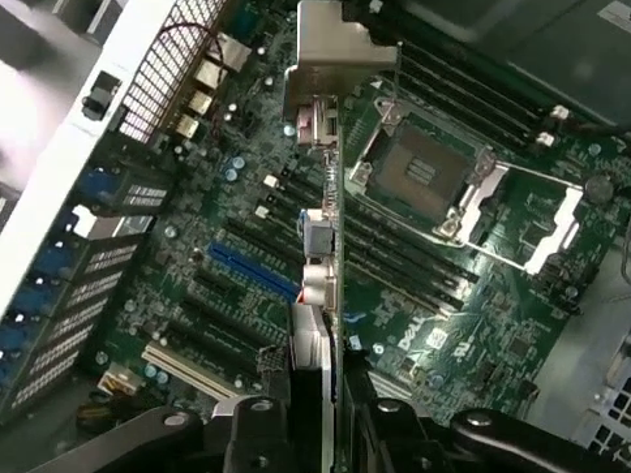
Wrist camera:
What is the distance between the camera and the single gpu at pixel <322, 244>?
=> approximately 6.1 inches
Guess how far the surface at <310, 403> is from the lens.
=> approximately 5.3 inches
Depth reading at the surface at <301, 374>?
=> approximately 5.5 inches
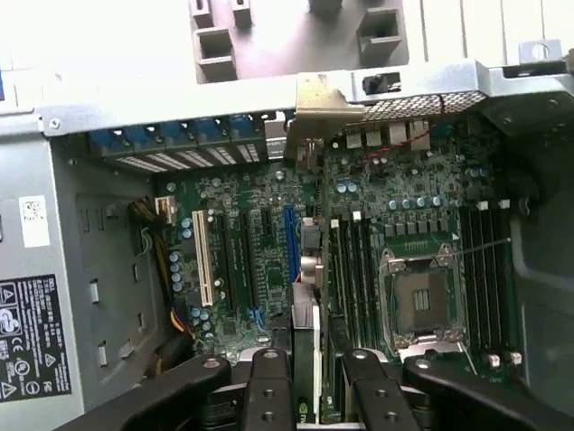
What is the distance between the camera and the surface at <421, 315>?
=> approximately 13.2 inches
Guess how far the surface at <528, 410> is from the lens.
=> approximately 3.1 inches
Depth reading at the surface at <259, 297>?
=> approximately 13.0 inches
